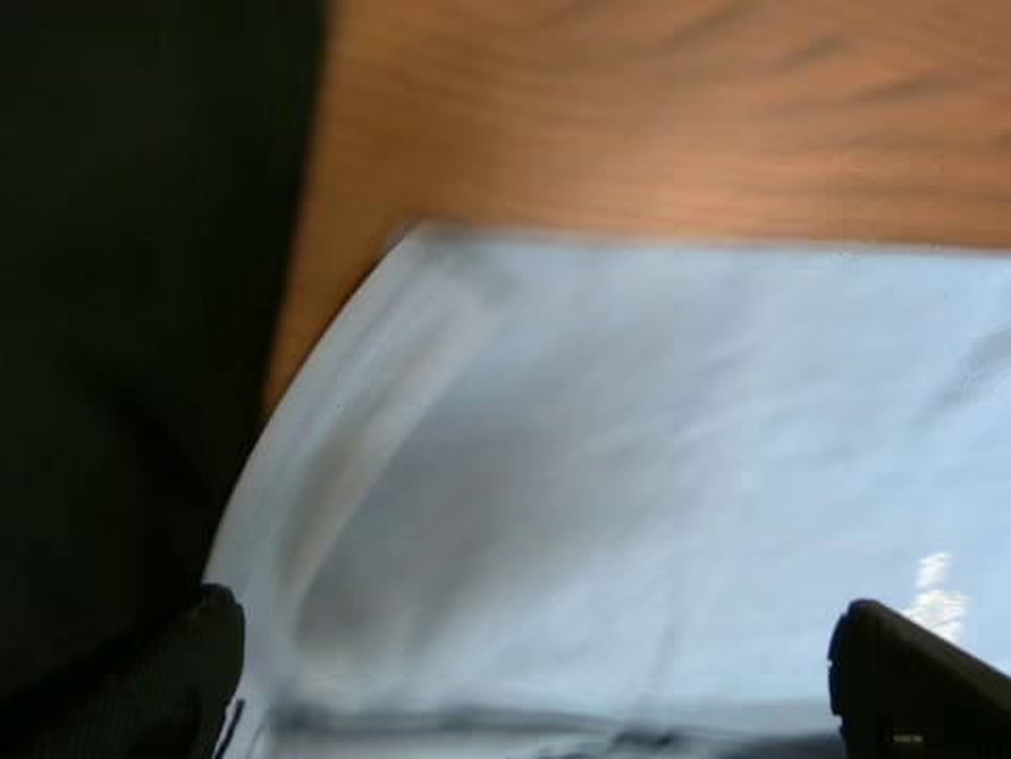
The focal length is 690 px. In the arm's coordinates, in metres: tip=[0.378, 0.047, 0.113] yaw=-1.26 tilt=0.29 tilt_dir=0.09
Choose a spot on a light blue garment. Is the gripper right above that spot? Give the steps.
Light blue garment: at (626, 450)
Going straight down, the gripper lands at: (513, 424)
Error right in the picture: about 0.036 m
Error up in the picture: about -0.008 m
Picture right, in the arm's axes = (cos(yaw), sin(yaw)) = (cos(-1.26), sin(-1.26)) = (0.306, -0.952)
Picture up, in the arm's axes = (-sin(yaw), cos(yaw)) = (0.952, 0.306)
Move = error right * picture right + error up * picture up = 0.036 * (0.306, -0.952) + (-0.008) * (0.952, 0.306) = (0.003, -0.037) m
New position = tip + move = (0.378, 0.047) + (0.003, -0.037) = (0.381, 0.010) m
Length of the move = sqrt(0.003^2 + (-0.037)^2) = 0.037 m
Lined up (within 0.02 m)? 0.037 >= 0.02, so no
